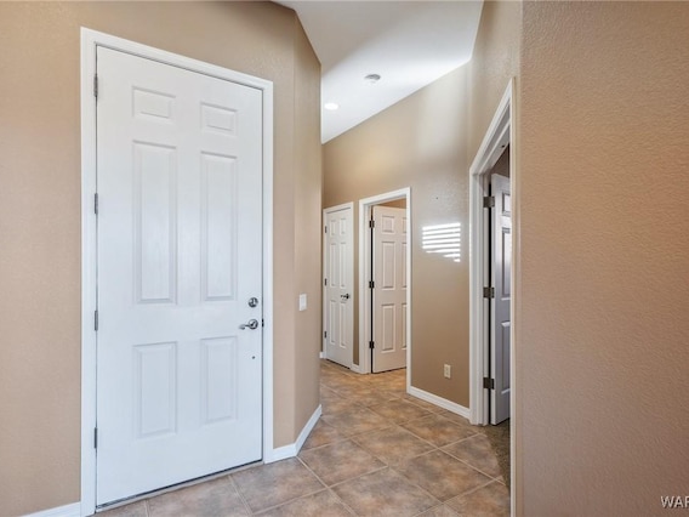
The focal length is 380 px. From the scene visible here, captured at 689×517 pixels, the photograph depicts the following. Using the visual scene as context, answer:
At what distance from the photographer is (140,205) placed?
1.99 metres

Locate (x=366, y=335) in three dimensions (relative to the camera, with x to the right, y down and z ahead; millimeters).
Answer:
(265, 906, 4421)

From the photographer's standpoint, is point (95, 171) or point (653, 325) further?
point (95, 171)

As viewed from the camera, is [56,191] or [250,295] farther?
[250,295]

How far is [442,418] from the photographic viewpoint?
3142 millimetres

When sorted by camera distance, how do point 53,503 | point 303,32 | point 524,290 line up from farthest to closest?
point 303,32 → point 53,503 → point 524,290

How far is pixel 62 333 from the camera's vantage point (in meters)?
1.80

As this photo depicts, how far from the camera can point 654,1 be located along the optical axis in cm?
121

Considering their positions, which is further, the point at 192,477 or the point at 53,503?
the point at 192,477

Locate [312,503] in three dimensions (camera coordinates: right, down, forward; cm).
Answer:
(-17, 128, 197)

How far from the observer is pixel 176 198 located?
2081 millimetres

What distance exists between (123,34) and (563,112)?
2122mm

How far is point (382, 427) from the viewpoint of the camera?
116 inches

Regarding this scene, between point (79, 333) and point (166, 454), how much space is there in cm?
81

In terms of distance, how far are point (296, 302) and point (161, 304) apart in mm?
839

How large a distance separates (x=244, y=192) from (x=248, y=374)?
43.8 inches

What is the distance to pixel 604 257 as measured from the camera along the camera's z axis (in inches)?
51.1

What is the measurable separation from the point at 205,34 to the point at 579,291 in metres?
2.32

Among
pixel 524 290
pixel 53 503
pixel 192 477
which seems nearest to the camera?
pixel 524 290

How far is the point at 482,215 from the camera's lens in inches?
119

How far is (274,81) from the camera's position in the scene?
2414mm

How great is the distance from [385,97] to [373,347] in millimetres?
2780

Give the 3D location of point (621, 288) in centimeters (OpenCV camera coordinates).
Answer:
(92, 10, 126)
